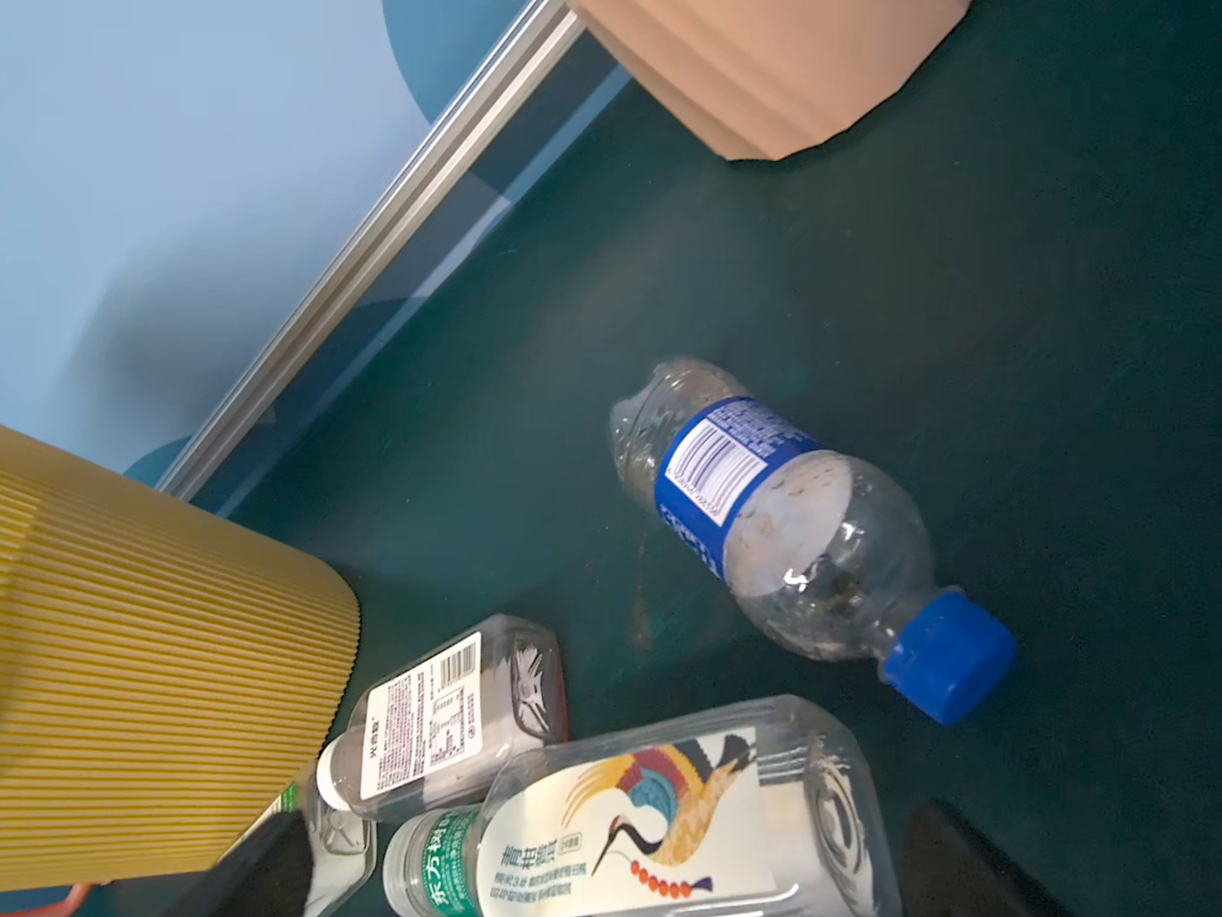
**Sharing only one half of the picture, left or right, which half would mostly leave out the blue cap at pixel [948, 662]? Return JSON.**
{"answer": "left"}

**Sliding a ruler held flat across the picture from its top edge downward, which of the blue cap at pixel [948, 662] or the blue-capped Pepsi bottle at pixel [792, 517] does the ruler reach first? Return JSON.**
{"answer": "the blue-capped Pepsi bottle"}

